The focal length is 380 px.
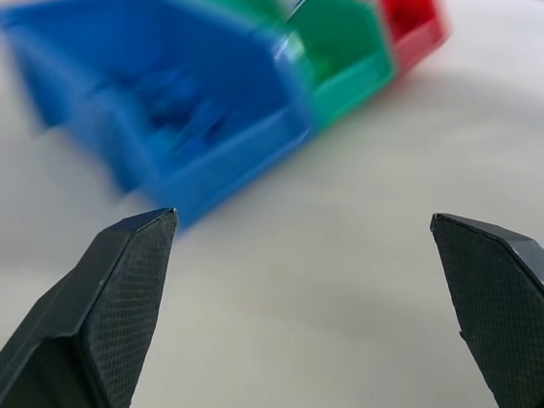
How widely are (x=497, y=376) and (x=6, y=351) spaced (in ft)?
0.277

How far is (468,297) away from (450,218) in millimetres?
20

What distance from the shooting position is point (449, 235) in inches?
3.67

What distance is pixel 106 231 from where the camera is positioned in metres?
0.075

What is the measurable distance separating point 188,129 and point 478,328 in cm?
22.3

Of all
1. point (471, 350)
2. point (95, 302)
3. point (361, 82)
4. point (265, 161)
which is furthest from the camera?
point (361, 82)

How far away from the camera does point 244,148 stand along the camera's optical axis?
0.684ft

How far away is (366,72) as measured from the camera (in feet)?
0.932

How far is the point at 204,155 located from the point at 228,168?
0.016 metres

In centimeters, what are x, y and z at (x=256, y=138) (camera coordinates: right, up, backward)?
(-0.8, 3.7, -21.4)

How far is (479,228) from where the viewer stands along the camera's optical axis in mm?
81

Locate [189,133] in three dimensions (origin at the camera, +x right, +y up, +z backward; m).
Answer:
(-0.056, 0.048, -0.259)

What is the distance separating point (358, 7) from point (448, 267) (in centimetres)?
27.9

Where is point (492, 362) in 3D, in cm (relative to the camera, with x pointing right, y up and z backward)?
(4.3, -3.1, -7.4)

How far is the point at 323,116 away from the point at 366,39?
0.110 m

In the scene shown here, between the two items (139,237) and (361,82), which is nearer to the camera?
(139,237)

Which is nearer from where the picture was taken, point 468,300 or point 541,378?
point 541,378

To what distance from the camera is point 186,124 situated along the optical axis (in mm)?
266

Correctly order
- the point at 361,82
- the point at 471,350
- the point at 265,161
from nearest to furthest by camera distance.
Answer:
the point at 471,350 → the point at 265,161 → the point at 361,82

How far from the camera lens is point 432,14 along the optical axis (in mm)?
367

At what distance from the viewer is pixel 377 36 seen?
0.304 meters

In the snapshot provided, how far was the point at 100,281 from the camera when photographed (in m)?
0.063

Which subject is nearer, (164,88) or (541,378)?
(541,378)
